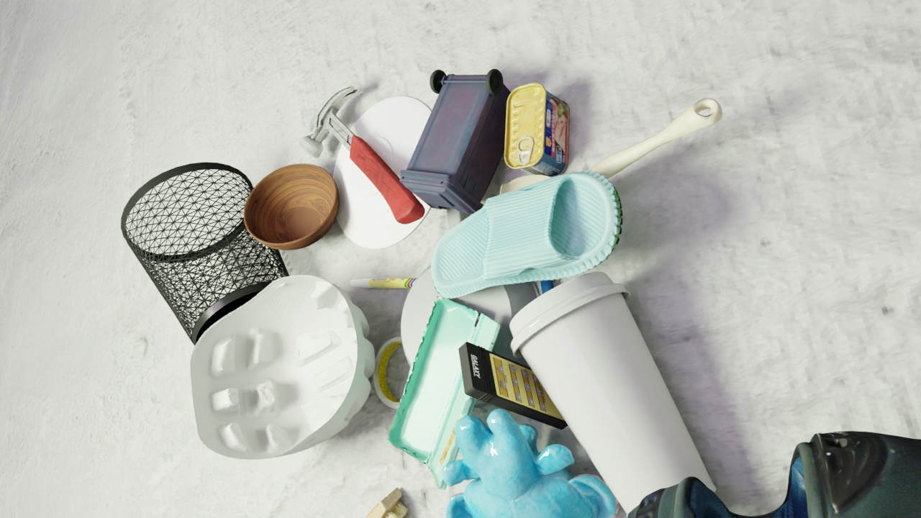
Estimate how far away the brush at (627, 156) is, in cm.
68.3
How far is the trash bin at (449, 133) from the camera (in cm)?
80.7
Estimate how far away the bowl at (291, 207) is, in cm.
100.9
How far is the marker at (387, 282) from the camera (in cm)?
92.6
